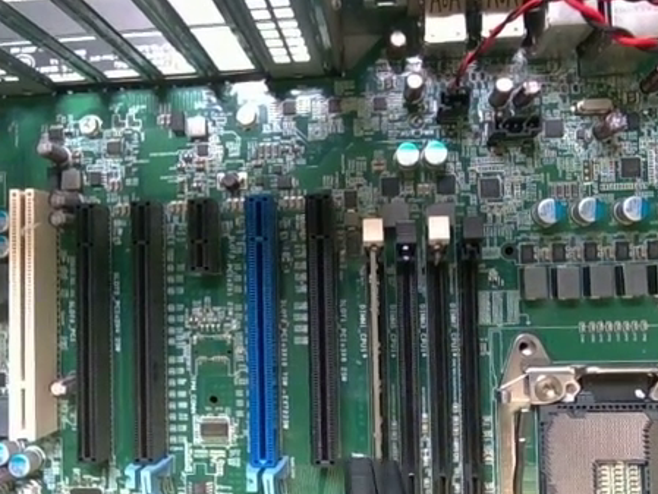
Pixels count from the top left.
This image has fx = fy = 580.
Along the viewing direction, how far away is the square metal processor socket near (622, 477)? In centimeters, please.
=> About 18.4cm
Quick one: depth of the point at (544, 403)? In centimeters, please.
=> About 18.8cm
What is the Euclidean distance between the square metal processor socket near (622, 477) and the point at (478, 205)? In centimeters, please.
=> About 10.0cm
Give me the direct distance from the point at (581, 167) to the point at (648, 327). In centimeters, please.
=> About 5.7cm
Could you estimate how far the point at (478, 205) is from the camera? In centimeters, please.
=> About 19.6cm
